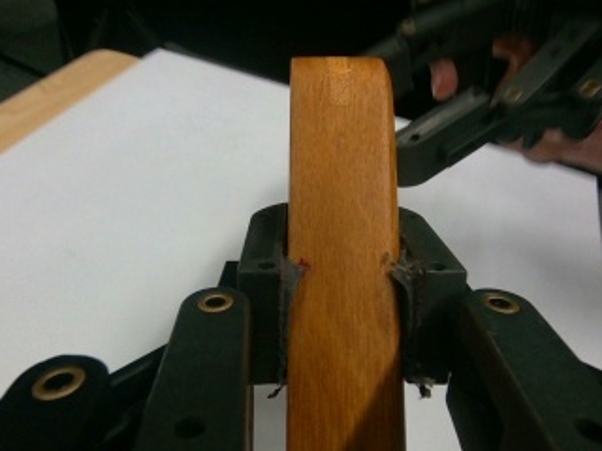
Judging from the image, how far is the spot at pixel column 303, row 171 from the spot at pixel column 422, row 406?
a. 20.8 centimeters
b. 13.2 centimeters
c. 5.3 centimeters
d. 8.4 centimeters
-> a
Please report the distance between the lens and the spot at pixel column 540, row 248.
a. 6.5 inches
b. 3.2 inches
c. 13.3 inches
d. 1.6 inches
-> c
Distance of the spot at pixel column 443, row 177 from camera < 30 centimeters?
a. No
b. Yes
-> a
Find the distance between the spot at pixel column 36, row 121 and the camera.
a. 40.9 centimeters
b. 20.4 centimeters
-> a
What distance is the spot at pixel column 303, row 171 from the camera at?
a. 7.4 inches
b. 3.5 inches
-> b
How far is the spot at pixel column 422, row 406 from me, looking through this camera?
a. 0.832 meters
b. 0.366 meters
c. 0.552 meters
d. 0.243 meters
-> d
